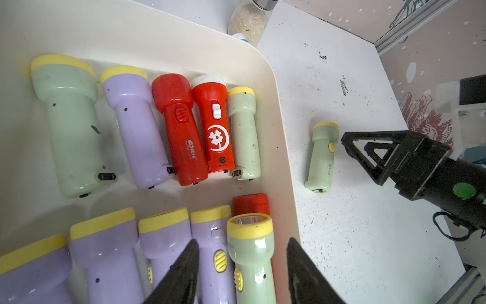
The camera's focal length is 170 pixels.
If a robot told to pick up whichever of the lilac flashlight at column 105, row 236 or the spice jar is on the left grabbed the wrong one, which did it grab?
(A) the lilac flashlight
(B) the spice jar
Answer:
B
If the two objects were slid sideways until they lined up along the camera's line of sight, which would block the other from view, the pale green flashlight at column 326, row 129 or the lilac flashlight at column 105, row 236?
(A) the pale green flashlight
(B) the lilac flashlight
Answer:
B
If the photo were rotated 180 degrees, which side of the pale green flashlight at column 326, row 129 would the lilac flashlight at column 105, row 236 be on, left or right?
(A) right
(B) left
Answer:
A
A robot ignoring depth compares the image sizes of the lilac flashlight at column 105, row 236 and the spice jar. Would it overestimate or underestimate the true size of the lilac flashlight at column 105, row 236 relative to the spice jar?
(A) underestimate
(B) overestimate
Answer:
B
